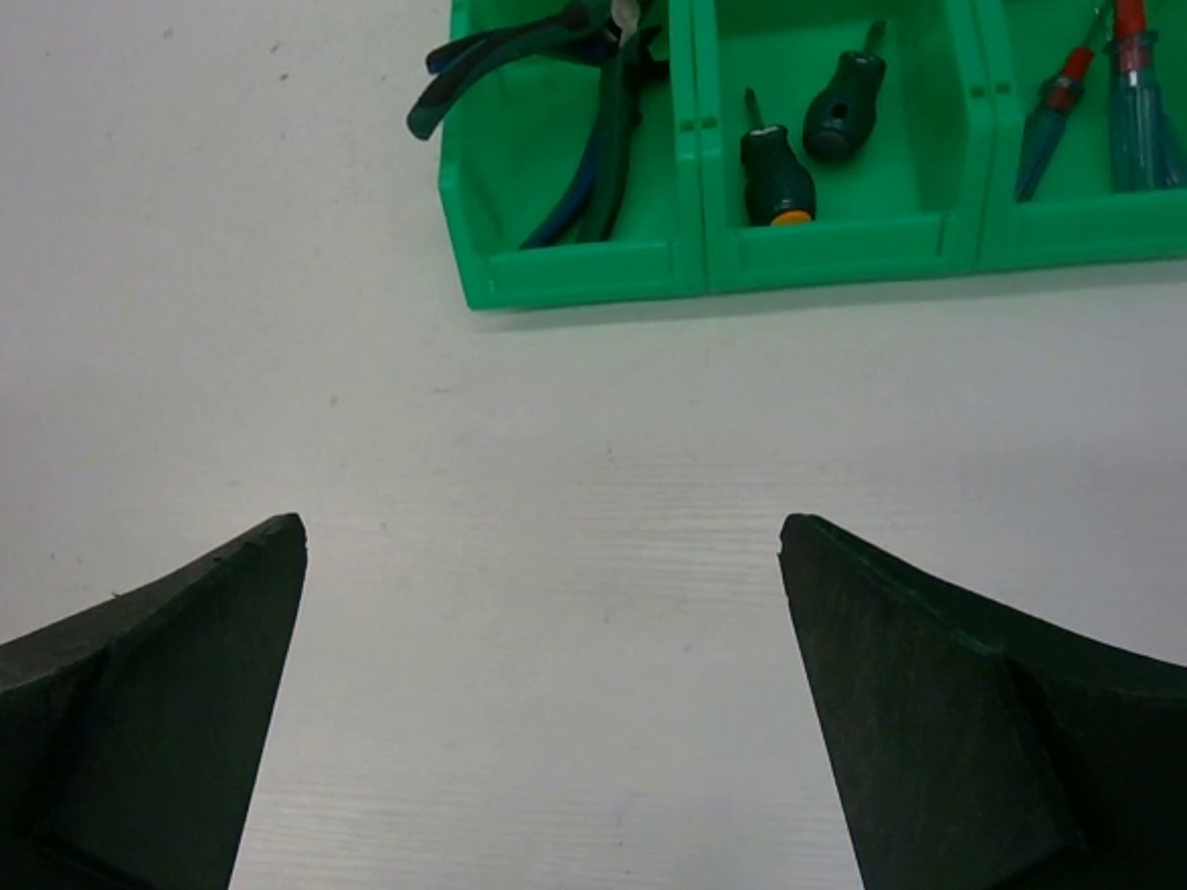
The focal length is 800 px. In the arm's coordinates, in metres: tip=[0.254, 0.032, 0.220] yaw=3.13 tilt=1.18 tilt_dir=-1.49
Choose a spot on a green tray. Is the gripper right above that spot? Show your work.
Green tray: pixel (593, 280)
Spot straight below the gripper: (654, 619)
Error right in the image ≈ -0.019 m
Error up in the image ≈ 0.158 m
Image right, in the arm's axes = (cos(yaw), sin(yaw)) = (cos(3.13), sin(3.13)) = (-1.000, 0.012)
Image up, in the arm's axes = (-sin(yaw), cos(yaw)) = (-0.012, -1.000)
Move = error right * image right + error up * image up = -0.019 * (-1.000, 0.012) + 0.158 * (-0.012, -1.000) = (0.017, -0.158) m
Target = tip + move = (0.254, 0.032) + (0.017, -0.158) = (0.271, -0.126) m
Distance to move = sqrt(0.017^2 + (-0.158)^2) = 0.159 m
Lined up (within 0.02 m)? 0.159 >= 0.02, so no
